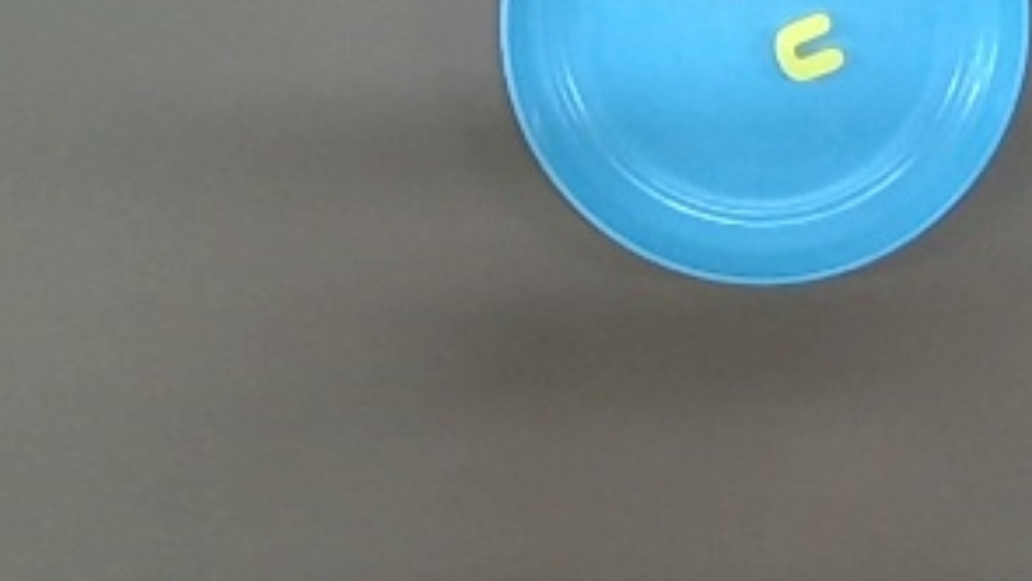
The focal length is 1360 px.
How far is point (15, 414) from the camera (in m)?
0.563
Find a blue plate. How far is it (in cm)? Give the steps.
Location: (701, 131)
Edge pixels: (502, 22), (1030, 22)
Apparent size = 1030 − 502 = 528 px
Actual size ≈ 19.7 cm
Depth = focal length × actual size ÷ apparent size = 1360 × 19.7 ÷ 528 = 50.7 cm
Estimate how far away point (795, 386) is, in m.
0.559
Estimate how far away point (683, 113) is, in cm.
52.9
